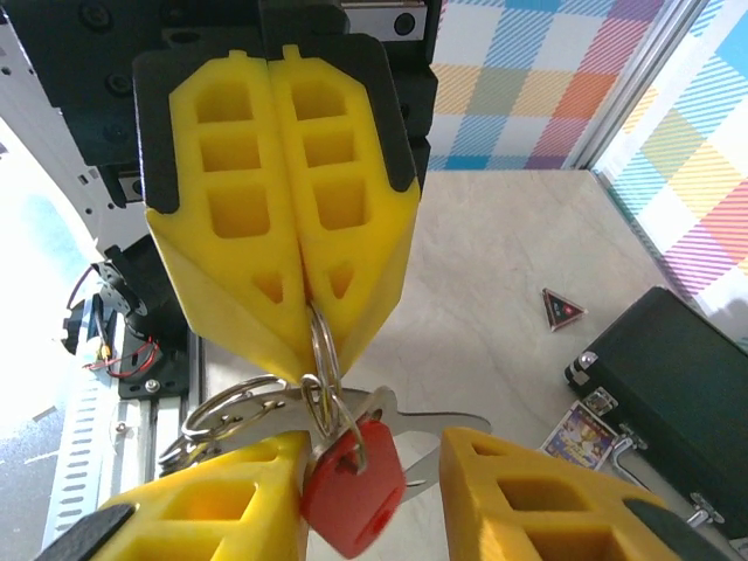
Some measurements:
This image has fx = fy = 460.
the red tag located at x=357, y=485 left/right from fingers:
4 millimeters left
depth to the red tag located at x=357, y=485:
87 millimeters
